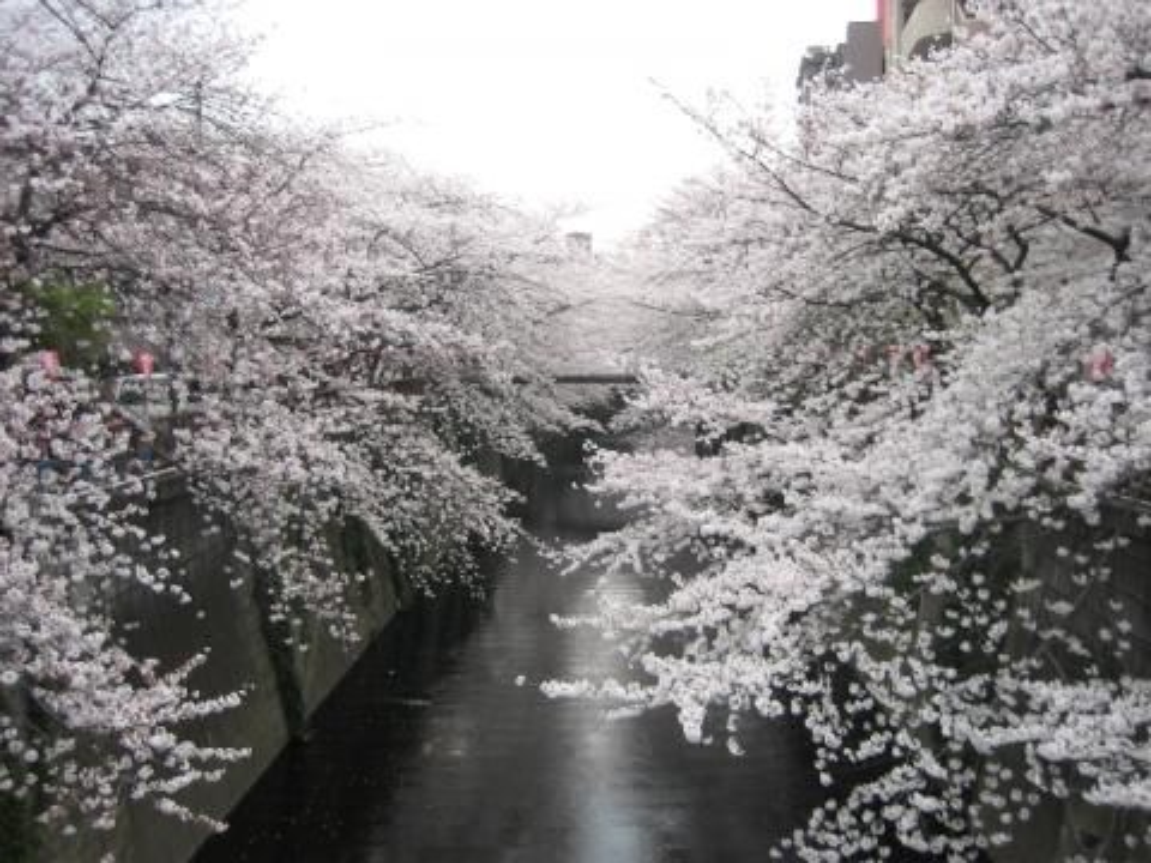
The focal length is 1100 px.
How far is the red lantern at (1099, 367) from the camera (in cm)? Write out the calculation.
Edge pixels: (1099, 348), (1099, 382)
Physical size ≈ 21.1 cm
Size in pixels = 382 − 348 = 34 px
Distance from the camera = focal length × physical size ÷ size in pixels = 1100 × 21.1 ÷ 34 = 682.6 cm
